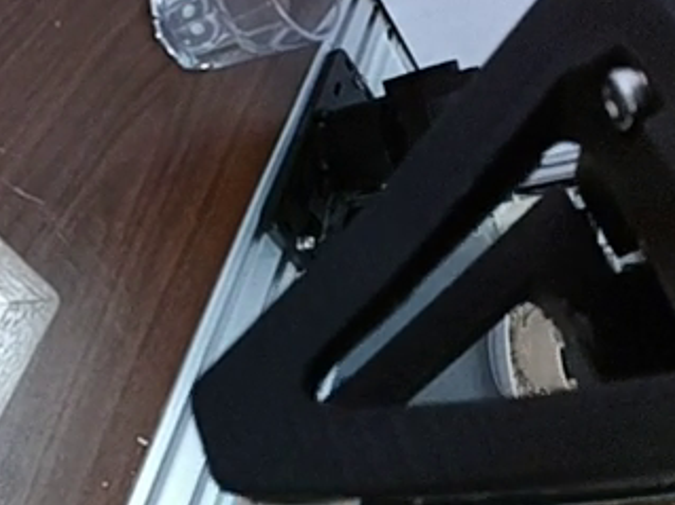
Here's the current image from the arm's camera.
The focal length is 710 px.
depth of the surface at (104, 368)
Answer in inches.
13.3 in
Is the camera more than 30 in away from the surface at (358, 199)? Answer yes or no.
no
What is the distance between the camera and the surface at (553, 284), in inches?
5.0 in
Find the difference in distance from the camera, the surface at (472, 22) versus the surface at (407, 372). Answer in inches.
20.9 in
What's the camera depth reading for the surface at (102, 159), in inches?
14.0 in
How far back from the lens is the surface at (534, 227), in inches?
5.3 in
how far is it the surface at (104, 368) to the surface at (102, 159)
Answer in inches.
4.3 in
